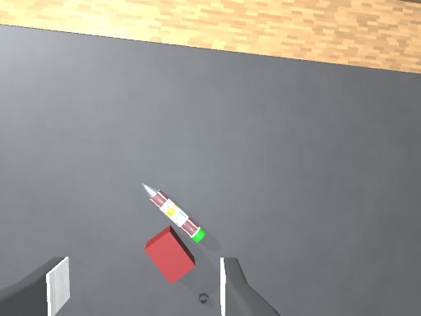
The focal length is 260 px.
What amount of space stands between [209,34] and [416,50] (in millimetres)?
1111

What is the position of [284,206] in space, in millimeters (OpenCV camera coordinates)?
(107, 71, 384)

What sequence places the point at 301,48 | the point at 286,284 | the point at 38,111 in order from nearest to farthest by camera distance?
the point at 38,111
the point at 286,284
the point at 301,48

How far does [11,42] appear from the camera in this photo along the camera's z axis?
1.097 feet

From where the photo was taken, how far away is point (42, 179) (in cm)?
34.4

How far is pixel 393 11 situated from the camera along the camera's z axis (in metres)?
1.387

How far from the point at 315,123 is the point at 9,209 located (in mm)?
430

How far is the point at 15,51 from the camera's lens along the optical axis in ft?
1.100

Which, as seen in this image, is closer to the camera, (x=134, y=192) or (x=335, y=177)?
(x=134, y=192)

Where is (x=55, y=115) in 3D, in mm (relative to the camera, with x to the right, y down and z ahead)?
(-201, -55, 343)

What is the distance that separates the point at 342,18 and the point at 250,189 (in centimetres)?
138.4

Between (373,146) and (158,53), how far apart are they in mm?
342

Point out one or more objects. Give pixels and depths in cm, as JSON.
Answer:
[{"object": "nut", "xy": [203, 301], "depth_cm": 37.3}, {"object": "block", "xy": [170, 254], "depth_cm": 33.8}, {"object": "marker", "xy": [174, 213], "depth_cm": 34.7}]

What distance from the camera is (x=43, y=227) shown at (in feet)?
1.135

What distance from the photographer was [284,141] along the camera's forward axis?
381mm

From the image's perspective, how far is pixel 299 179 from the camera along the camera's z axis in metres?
0.386

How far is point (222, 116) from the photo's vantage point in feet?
1.212

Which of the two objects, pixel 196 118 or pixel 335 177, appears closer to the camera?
pixel 196 118
